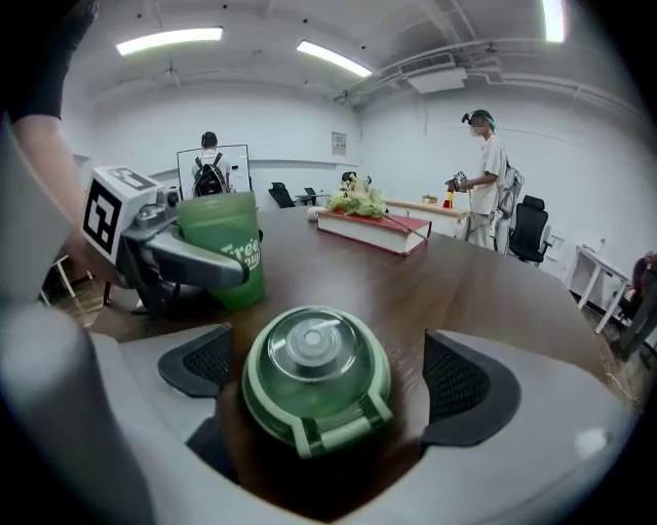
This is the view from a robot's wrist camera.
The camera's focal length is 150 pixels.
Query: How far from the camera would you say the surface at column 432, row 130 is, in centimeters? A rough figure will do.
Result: 211 centimeters.
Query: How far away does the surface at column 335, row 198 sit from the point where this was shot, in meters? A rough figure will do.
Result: 0.42 meters.
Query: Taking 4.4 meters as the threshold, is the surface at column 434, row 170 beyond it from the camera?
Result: No.
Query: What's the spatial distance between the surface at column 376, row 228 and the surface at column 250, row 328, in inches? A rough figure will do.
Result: 11 inches.
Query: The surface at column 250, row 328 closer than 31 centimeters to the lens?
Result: Yes.
